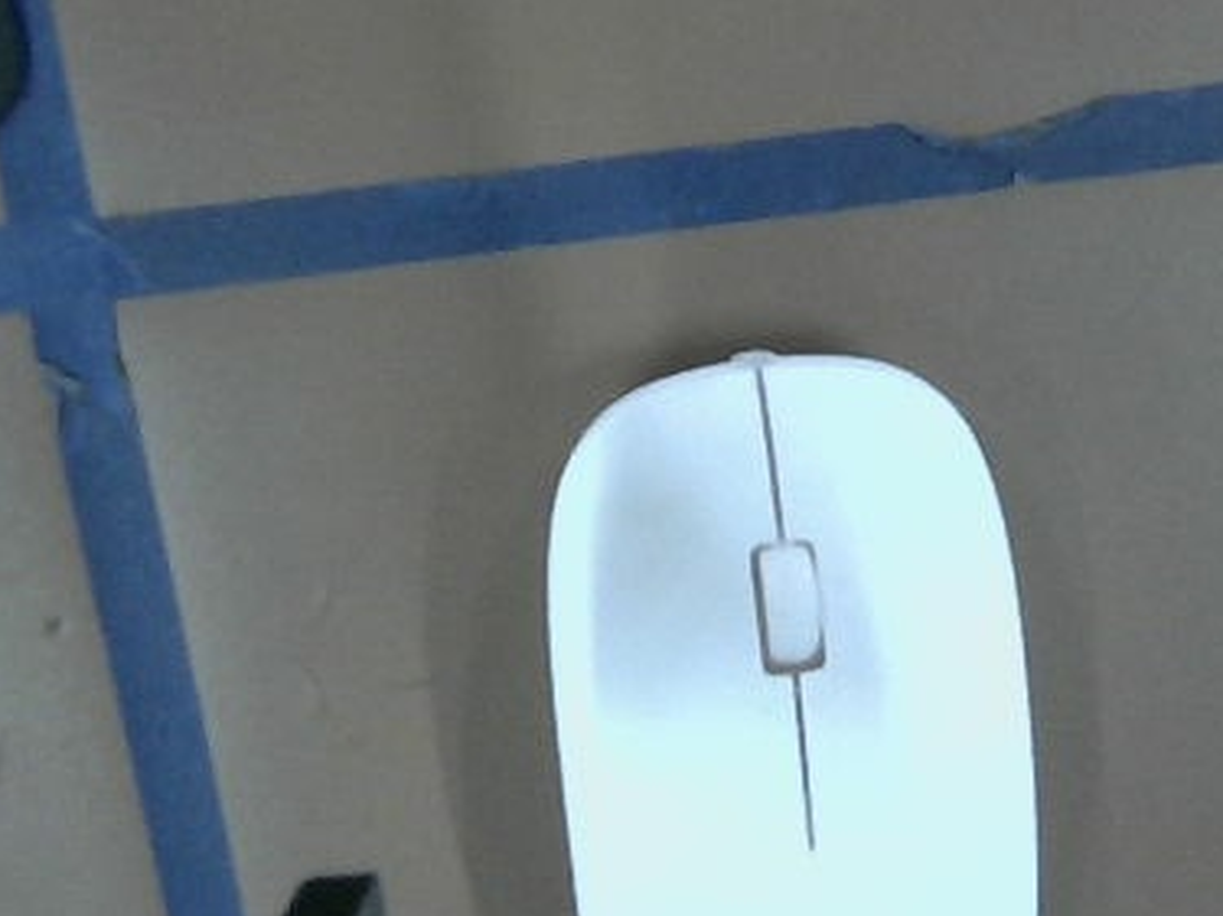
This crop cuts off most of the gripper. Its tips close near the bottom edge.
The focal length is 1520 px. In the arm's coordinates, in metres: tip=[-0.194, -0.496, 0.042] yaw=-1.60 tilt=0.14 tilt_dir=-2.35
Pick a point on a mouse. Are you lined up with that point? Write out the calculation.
Mouse: pixel (777, 581)
Going straight down, the gripper lands at: (804, 798)
Offset right in the image: about -0.003 m
Offset up in the image: about 0.027 m
Image right, in the arm's axes = (cos(yaw), sin(yaw)) = (cos(-1.60), sin(-1.60)) = (-0.029, -1.000)
Image up, in the arm's axes = (-sin(yaw), cos(yaw)) = (1.000, -0.029)
Move = offset right * image right + offset up * image up = -0.003 * (-0.029, -1.000) + 0.027 * (1.000, -0.029) = (0.027, 0.002) m
Target = tip + move = (-0.194, -0.496) + (0.027, 0.002) = (-0.167, -0.494) m
Length of the move = sqrt(0.027^2 + 0.002^2) = 0.027 m
Lined up (within 0.02 m)? 0.027 >= 0.02, so no
